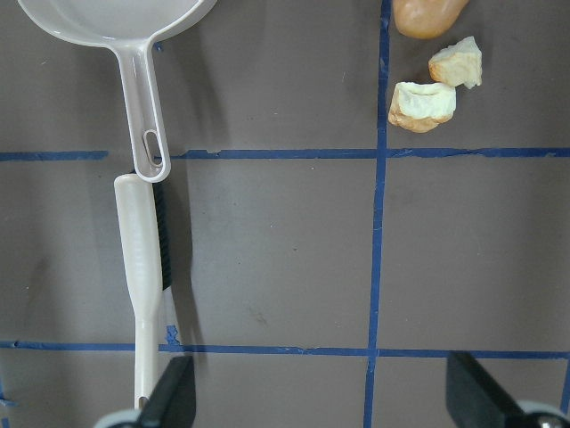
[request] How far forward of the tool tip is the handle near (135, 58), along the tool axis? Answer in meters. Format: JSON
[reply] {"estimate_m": 0.222}
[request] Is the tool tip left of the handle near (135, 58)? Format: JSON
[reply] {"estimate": false}
